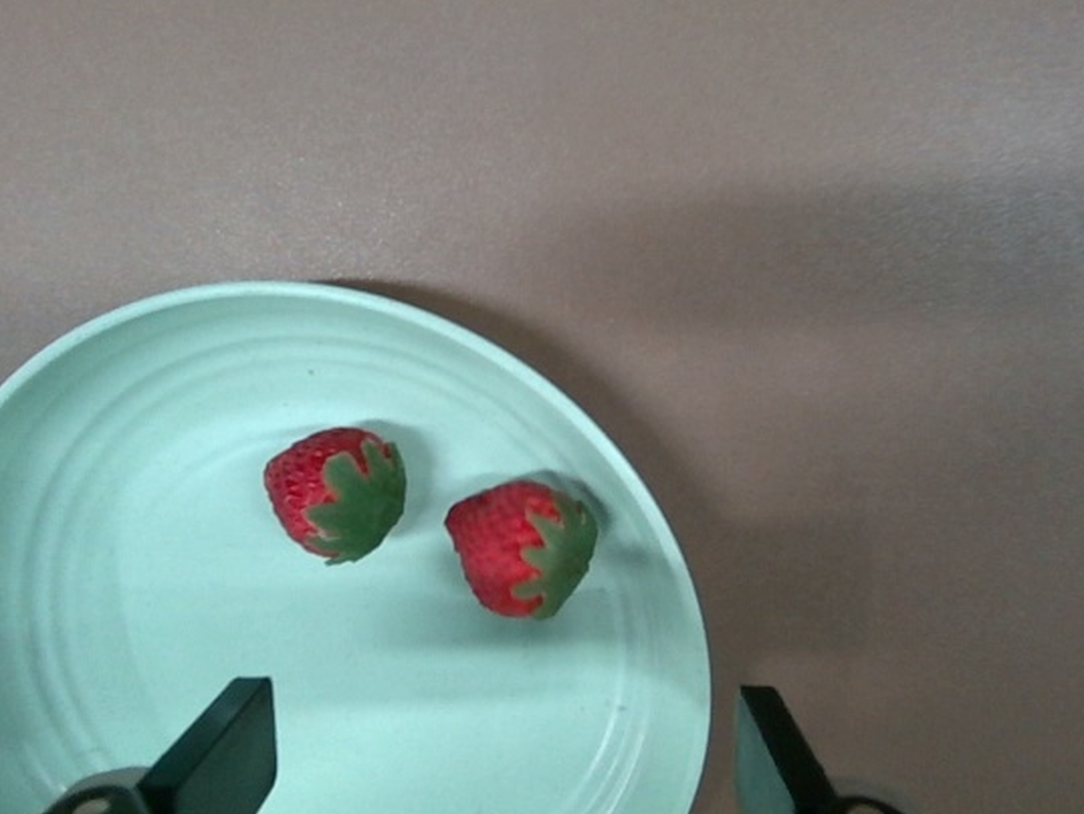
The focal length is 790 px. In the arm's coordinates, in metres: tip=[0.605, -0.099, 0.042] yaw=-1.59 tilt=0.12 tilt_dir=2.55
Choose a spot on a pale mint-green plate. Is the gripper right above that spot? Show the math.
Pale mint-green plate: at (479, 758)
Spot straight below the gripper: (526, 638)
Gap right in the picture ≈ -0.014 m
Gap up in the picture ≈ -0.037 m
Picture right, in the arm's axes = (cos(yaw), sin(yaw)) = (cos(-1.59), sin(-1.59)) = (-0.019, -1.000)
Picture up, in the arm's axes = (-sin(yaw), cos(yaw)) = (1.000, -0.019)
Move = gap right × picture right + gap up × picture up = -0.014 × (-0.019, -1.000) + (-0.037) × (1.000, -0.019) = (-0.037, 0.015) m
New position = tip + move = (0.605, -0.099) + (-0.037, 0.015) = (0.568, -0.084) m
Length of the move = √((-0.037)² + 0.015²) = 0.040 m
Lined up (within 0.02 m)? 0.040 ≥ 0.02, so no
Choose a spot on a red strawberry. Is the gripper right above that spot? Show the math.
Red strawberry: at (523, 536)
Spot straight below the gripper: (526, 638)
Gap right in the picture ≈ 0.003 m
Gap up in the picture ≈ 0.036 m
Picture right, in the arm's axes = (cos(yaw), sin(yaw)) = (cos(-1.59), sin(-1.59)) = (-0.019, -1.000)
Picture up, in the arm's axes = (-sin(yaw), cos(yaw)) = (1.000, -0.019)
Move = gap right × picture right + gap up × picture up = 0.003 × (-0.019, -1.000) + 0.036 × (1.000, -0.019) = (0.036, -0.004) m
New position = tip + move = (0.605, -0.099) + (0.036, -0.004) = (0.641, -0.103) m
Length of the move = √(0.036² + (-0.004)²) = 0.036 m
Lined up (within 0.02 m)? 0.036 ≥ 0.02, so no
